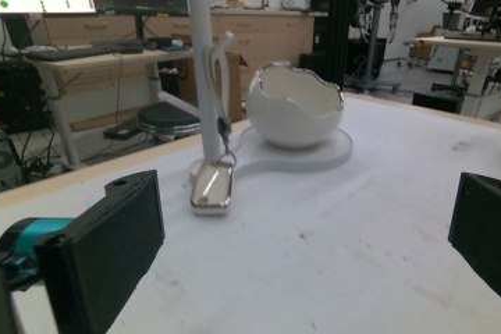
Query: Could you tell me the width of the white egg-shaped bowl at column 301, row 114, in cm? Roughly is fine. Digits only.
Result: 13
